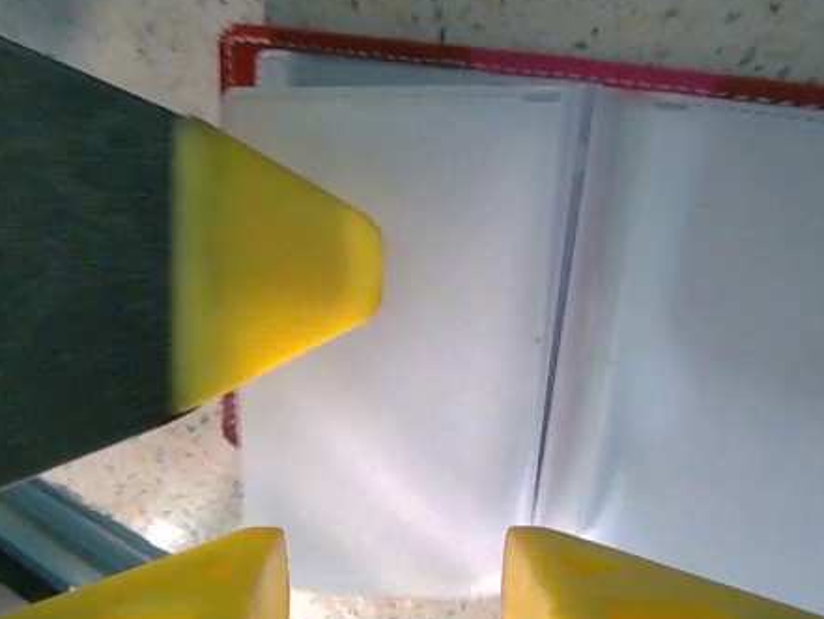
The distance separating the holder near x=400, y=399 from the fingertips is 6 cm.
